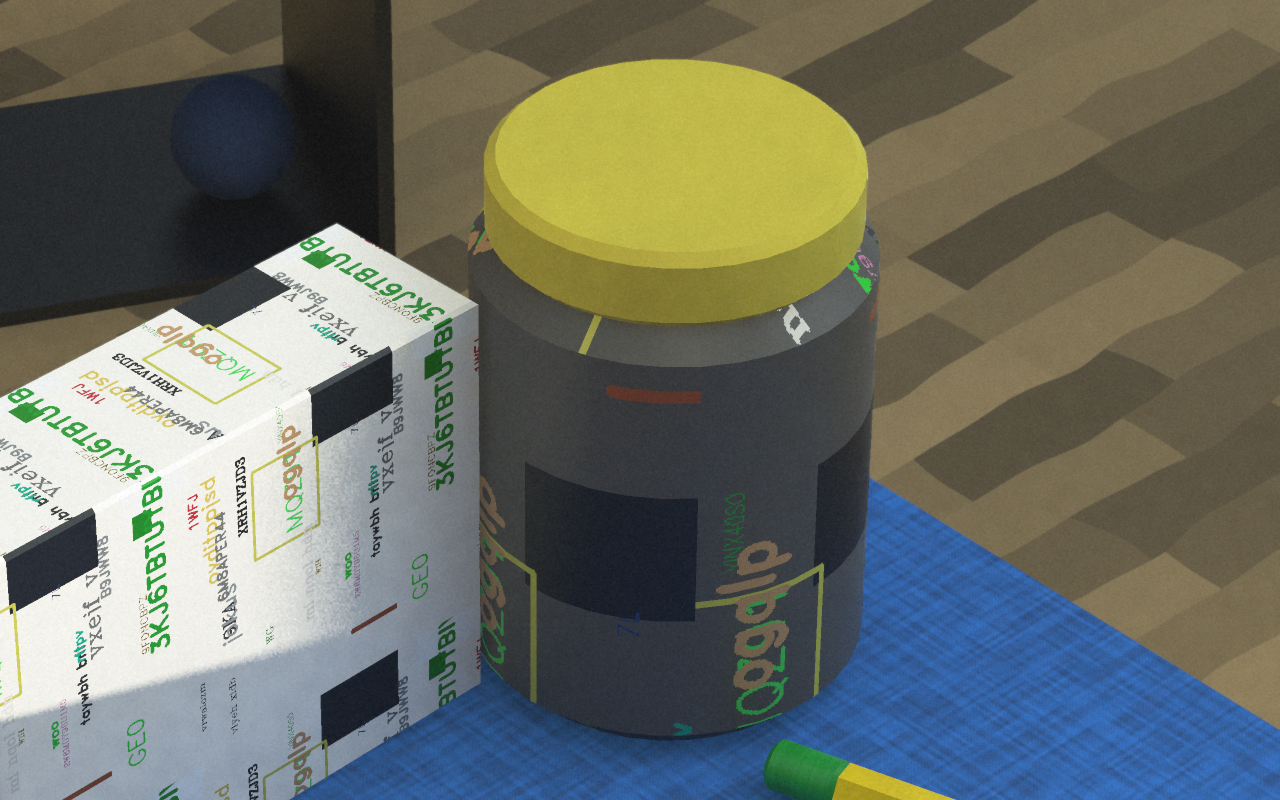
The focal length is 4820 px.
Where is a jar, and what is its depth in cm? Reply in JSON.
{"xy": [673, 396], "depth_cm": 81.6}
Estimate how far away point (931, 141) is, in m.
2.65
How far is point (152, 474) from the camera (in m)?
0.79
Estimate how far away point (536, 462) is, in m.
0.83
